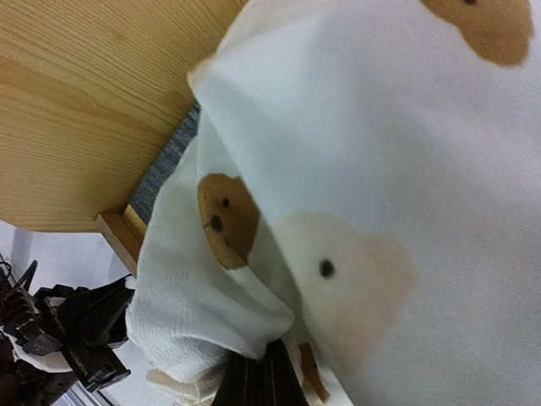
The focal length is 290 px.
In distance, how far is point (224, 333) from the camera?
2.98 inches

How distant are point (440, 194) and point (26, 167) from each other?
0.672ft

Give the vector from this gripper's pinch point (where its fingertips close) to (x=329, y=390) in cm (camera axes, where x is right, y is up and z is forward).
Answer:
(2.7, -2.3, 0.6)

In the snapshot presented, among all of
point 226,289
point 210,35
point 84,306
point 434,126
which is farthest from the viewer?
point 84,306

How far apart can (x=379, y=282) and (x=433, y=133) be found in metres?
0.07

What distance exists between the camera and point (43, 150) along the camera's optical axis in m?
0.13

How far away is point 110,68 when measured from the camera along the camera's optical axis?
12.7cm

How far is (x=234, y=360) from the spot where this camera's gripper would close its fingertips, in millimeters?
20

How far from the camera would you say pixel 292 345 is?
0.09 m

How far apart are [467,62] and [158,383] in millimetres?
180

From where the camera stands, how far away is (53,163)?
5.45 inches

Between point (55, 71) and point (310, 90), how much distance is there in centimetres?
12.0

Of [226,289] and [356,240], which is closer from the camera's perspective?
[226,289]

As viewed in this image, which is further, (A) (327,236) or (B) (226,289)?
(A) (327,236)

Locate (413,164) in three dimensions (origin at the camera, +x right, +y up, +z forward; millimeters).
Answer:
(60, 16, 107)

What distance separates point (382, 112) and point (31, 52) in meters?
0.16

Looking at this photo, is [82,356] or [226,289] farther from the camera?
[82,356]

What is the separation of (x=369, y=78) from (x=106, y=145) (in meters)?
0.15

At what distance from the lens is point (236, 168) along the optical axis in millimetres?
115

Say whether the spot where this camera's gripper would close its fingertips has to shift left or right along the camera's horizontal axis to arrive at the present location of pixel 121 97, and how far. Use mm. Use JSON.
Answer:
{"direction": "left", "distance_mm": 82}

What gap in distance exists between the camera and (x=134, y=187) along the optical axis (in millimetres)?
204

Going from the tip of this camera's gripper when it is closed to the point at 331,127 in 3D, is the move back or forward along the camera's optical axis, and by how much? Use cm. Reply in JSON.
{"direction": "forward", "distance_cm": 2.1}

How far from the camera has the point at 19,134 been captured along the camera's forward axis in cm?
10.8

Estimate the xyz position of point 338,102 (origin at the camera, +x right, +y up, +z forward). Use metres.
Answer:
(0.031, 0.042, 0.114)

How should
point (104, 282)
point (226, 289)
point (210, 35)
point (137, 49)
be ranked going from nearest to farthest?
point (226, 289)
point (137, 49)
point (210, 35)
point (104, 282)

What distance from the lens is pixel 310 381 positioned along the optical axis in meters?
0.10

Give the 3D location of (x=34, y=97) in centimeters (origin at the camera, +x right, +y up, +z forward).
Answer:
(-11.1, 5.1, 10.3)
